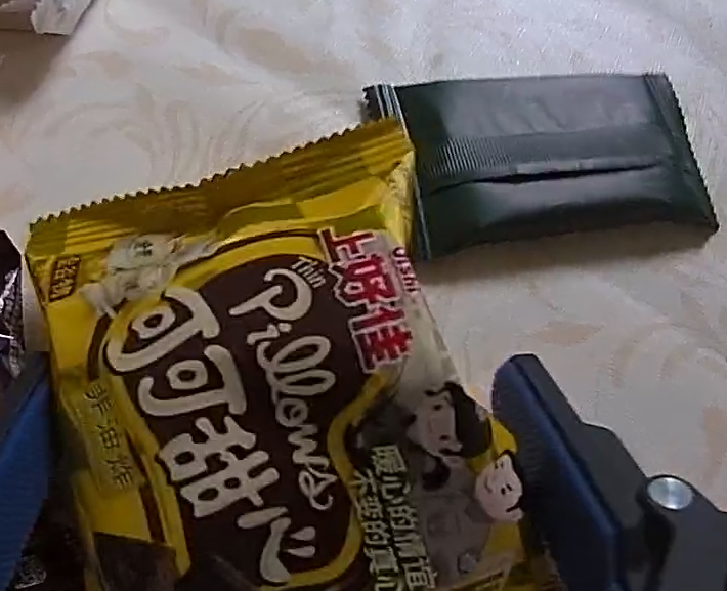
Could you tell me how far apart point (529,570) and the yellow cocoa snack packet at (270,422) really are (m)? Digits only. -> 0.047
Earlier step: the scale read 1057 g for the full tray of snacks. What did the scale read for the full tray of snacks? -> 1057 g
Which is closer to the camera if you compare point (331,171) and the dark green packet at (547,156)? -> point (331,171)
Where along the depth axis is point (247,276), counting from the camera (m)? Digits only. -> 0.100
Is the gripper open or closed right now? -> The gripper is open, with its two jaws spread wide apart.
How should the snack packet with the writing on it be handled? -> Grip it gently to avoid crushing it.
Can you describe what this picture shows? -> A yellow and brown Oishi Pillows snack packet lies between blue gripper jaws on a pale patterned cloth, with a dark green packet behind it and parts of other wrappers at the left edge.
